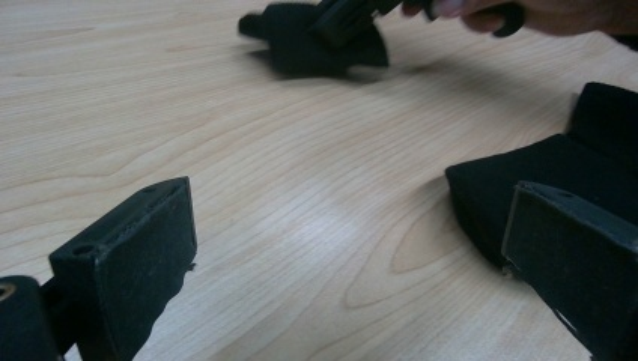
Which one is less deep in the scene, pixel (166,187) or pixel (279,306)? Format: JSON
Answer: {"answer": "pixel (166,187)"}
From pixel (464,211), how far is pixel (536,53) in metres? Format: JSON
Answer: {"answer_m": 0.291}
how far apart pixel (166,187) and pixel (486,134)
I need it in metres. Format: JSON
Answer: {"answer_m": 0.219}
